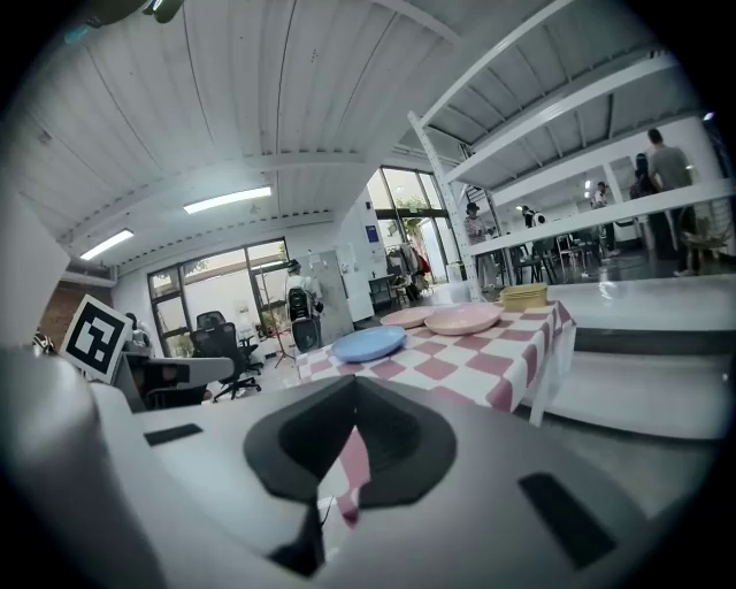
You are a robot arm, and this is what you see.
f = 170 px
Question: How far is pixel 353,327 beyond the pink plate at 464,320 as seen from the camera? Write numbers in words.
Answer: Three hundred six centimetres.

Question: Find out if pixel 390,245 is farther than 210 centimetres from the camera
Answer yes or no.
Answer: Yes.

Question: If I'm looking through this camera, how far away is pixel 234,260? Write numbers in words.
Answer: Three hundred twenty centimetres.

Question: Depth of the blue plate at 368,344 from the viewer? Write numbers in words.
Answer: Fifty-nine centimetres.

